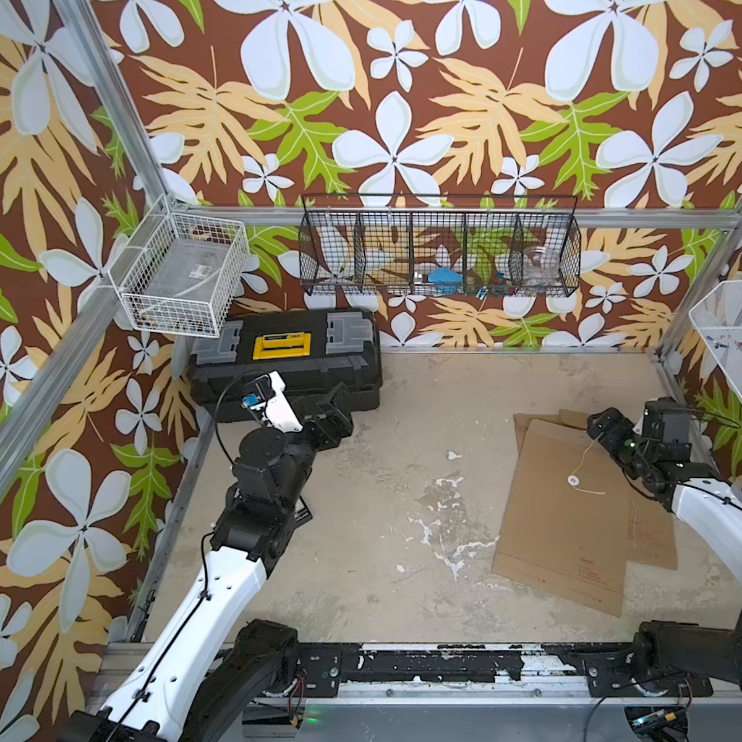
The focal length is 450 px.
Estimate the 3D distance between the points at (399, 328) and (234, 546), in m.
0.794
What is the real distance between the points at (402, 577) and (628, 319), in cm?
86.8
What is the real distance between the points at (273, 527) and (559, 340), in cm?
94.8
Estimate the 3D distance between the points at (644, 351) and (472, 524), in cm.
72.7
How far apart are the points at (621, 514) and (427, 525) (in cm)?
39.7
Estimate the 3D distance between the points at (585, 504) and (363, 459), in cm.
48.8
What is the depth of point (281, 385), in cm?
64.5
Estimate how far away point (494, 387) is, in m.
1.158
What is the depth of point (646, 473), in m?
0.650
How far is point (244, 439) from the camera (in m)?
0.553
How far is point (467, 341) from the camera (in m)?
1.253
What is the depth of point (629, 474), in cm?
81.7
